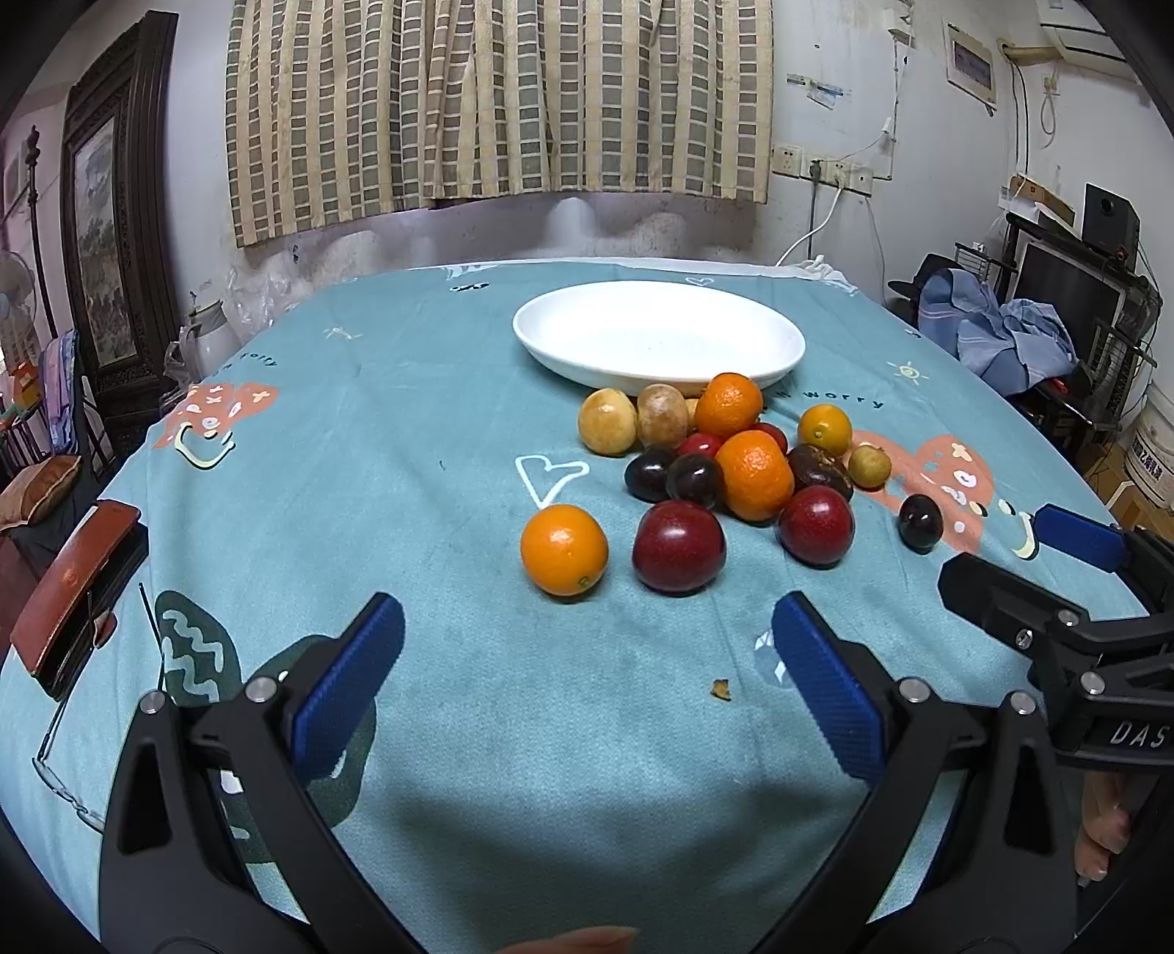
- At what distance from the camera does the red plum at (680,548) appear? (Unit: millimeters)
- ~176mm
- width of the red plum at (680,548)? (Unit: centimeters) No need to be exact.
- ~4cm
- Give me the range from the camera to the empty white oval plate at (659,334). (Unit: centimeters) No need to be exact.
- ~42cm
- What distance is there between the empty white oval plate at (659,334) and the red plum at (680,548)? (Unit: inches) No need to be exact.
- ~11in
